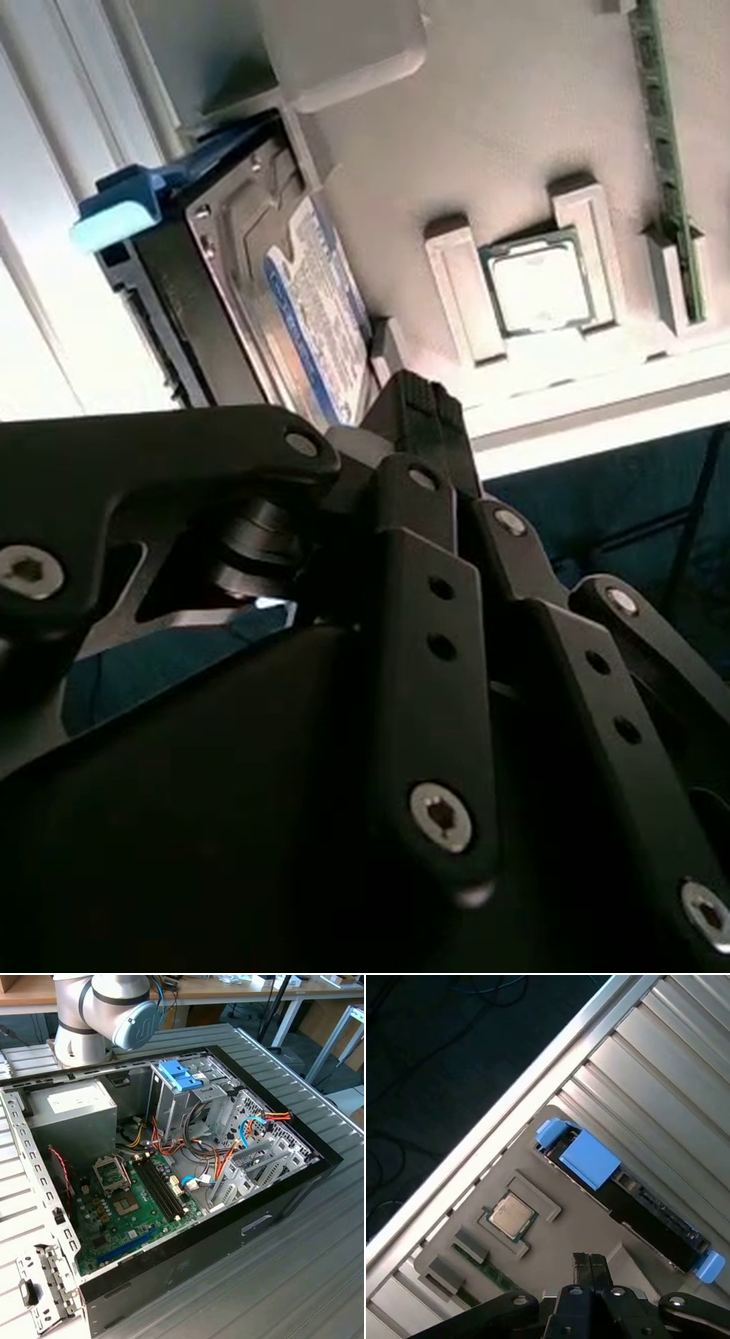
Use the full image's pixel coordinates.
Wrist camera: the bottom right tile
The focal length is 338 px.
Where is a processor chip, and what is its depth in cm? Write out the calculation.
Position in the image: (511, 1215)
Edges: (497, 1204), (526, 1227)
Size in the image = √((526 - 497)² + (1227 - 1204)²) = 37 px
Actual size ≈ 3.5 cm
Distance = focal length · actual size / size in the image = 338 · 3.5 / 37 = 32.0 cm
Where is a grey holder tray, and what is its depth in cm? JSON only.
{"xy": [575, 1228], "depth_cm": 32.4}
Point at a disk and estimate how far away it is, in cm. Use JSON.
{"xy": [647, 1206], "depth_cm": 18.0}
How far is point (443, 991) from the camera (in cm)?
112.9
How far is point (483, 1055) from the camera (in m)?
1.141
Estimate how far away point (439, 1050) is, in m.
1.132
